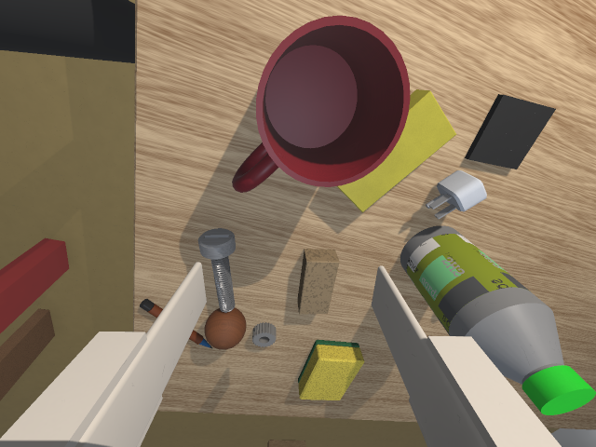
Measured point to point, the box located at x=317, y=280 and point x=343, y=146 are 0.13 m apart.
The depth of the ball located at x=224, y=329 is 0.25 m.
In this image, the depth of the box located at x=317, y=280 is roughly 0.25 m.
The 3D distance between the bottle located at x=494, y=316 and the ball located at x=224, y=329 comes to 0.22 m.
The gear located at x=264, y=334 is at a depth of 0.29 m.
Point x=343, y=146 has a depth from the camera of 0.17 m.
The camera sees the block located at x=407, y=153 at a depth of 0.19 m.
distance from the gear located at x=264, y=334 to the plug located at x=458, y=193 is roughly 0.24 m
